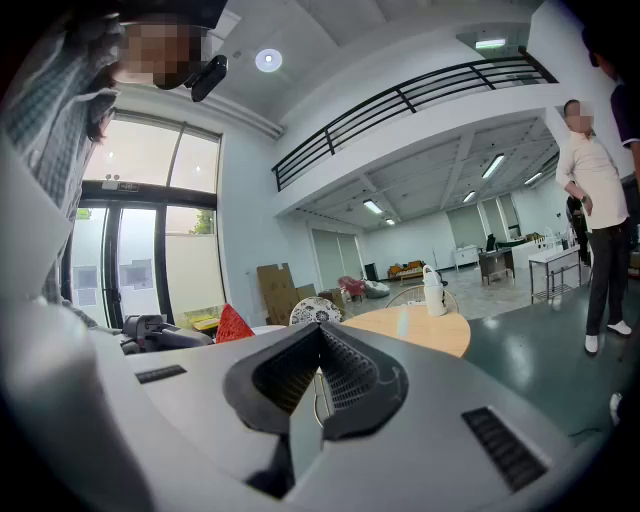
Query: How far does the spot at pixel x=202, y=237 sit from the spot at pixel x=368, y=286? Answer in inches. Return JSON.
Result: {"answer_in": 173}
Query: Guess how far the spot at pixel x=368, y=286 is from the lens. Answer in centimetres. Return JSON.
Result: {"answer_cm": 448}
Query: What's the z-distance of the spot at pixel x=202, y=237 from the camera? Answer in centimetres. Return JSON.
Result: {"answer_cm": 231}
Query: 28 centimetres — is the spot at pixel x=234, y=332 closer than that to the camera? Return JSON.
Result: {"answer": true}
